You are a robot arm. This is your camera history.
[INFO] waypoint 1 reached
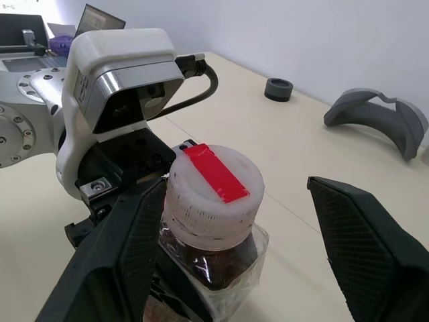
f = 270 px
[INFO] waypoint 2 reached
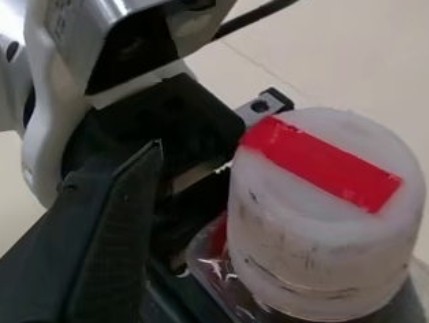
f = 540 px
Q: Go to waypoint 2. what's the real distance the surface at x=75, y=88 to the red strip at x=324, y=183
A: 81 millimeters
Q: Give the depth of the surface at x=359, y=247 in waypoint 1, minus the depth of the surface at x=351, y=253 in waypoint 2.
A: -25 millimeters
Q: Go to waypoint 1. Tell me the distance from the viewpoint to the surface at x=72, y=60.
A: 105 millimeters
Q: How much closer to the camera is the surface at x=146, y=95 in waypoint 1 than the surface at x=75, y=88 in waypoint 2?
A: 32 millimeters
